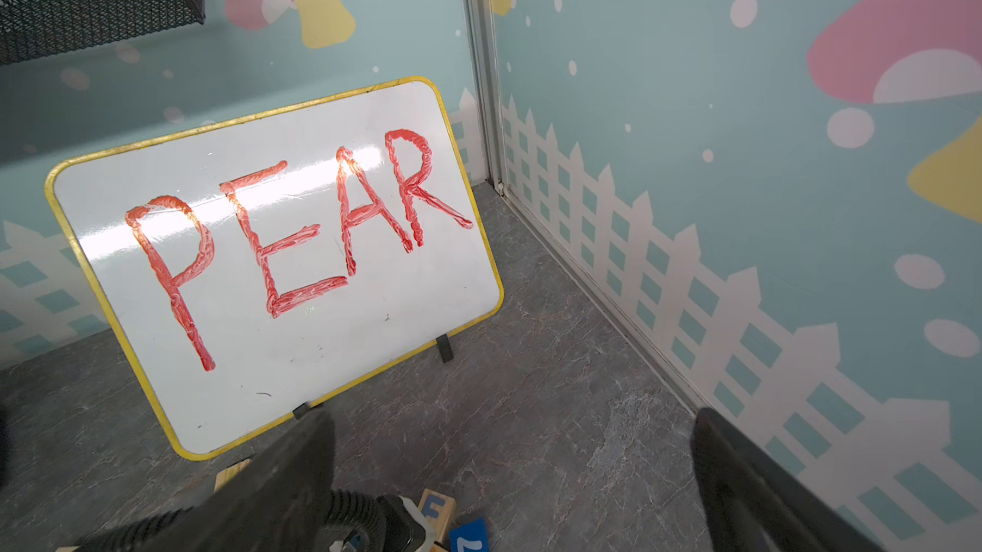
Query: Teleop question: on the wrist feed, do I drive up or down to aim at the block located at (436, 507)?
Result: down
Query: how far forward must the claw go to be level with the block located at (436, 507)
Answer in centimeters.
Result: around 12.5 centimetres
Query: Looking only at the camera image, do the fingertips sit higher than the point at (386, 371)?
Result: no
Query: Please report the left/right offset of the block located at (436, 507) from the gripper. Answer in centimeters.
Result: 6.9 centimetres to the left
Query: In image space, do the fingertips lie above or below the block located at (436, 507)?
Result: above
